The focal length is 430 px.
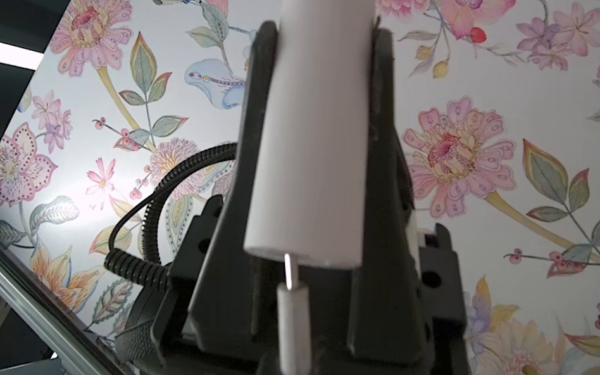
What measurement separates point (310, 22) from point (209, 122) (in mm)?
593

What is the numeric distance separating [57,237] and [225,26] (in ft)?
1.486

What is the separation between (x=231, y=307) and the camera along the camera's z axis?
102mm

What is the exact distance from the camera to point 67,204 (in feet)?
2.429

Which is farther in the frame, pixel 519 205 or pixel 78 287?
pixel 78 287

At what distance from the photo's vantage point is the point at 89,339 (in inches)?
28.49

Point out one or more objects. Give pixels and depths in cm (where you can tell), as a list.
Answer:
- handle [326, 37]
- small white charging plug [293, 332]: 8.4 cm

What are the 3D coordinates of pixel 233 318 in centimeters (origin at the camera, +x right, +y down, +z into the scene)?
(-1.6, 2.8, 10.2)

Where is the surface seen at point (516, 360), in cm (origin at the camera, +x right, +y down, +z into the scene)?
(27.6, 20.2, 57.4)

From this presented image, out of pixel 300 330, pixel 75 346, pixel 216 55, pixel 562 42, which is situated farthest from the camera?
pixel 75 346

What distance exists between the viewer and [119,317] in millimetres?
721

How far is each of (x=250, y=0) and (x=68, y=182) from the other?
431mm

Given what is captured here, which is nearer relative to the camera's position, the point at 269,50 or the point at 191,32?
the point at 269,50

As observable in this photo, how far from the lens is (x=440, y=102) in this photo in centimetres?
57.5

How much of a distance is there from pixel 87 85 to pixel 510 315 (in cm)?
72.8

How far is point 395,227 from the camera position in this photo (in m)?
0.102

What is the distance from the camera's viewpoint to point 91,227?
731 mm

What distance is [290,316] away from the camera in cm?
8.5
